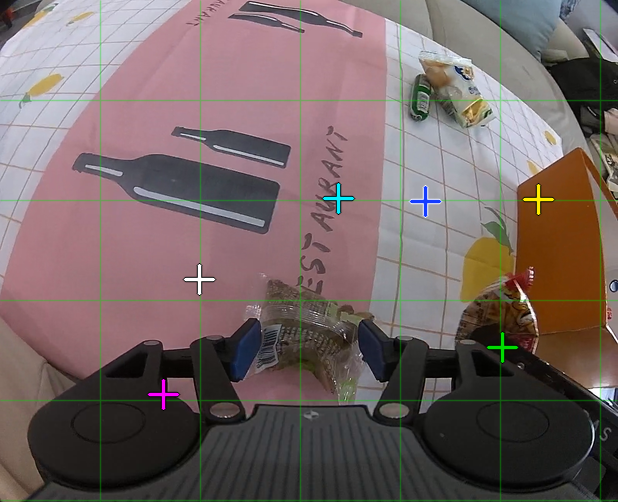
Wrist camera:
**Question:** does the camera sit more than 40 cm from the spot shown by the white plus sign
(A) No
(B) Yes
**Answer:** A

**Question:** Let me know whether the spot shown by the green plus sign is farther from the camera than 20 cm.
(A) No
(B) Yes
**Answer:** A

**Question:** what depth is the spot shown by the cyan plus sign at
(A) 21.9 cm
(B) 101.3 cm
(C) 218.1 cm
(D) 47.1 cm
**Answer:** A

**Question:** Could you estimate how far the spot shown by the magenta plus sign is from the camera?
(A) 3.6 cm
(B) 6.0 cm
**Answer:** B

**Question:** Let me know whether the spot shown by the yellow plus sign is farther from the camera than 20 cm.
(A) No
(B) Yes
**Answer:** B

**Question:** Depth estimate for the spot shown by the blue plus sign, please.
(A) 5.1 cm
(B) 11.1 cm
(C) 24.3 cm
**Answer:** C

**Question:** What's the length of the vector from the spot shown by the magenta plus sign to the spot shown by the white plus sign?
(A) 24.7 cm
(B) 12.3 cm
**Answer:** B

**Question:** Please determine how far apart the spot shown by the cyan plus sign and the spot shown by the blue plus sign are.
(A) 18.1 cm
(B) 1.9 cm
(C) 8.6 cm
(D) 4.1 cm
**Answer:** C

